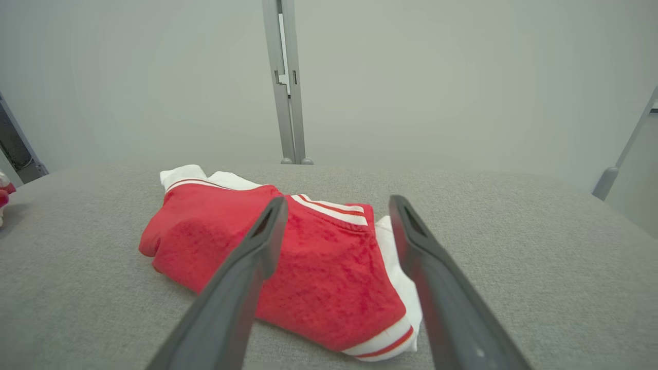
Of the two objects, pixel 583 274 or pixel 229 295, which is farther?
pixel 583 274

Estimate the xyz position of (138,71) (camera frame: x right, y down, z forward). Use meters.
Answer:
(-0.566, -0.336, 0.741)

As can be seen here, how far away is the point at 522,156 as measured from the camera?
28.84 inches

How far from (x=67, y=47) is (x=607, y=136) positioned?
1.584 m

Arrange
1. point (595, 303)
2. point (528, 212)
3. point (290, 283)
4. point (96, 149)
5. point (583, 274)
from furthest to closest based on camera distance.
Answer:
point (96, 149) > point (528, 212) > point (583, 274) > point (595, 303) > point (290, 283)

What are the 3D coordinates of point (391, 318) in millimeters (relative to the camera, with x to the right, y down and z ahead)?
(41, 87, 164)

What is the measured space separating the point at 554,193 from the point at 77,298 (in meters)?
0.604

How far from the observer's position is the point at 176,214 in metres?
0.264

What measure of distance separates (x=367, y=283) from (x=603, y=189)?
0.971 m

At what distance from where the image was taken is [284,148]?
81.5 centimetres

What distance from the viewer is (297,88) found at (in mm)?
719

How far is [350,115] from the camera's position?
737 millimetres

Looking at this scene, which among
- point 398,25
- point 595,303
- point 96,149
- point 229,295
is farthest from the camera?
point 96,149

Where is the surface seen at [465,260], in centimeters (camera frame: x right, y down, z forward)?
(14.0, 7.8, 25.8)

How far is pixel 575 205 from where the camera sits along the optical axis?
13.78 inches

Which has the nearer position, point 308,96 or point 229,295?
point 229,295

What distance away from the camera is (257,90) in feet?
2.405

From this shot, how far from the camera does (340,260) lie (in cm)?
18.8

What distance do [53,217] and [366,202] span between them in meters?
0.445

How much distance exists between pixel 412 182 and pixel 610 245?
0.239m

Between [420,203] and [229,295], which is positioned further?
[420,203]

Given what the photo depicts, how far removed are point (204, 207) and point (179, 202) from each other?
0.232 feet

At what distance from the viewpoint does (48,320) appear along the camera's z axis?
213 millimetres
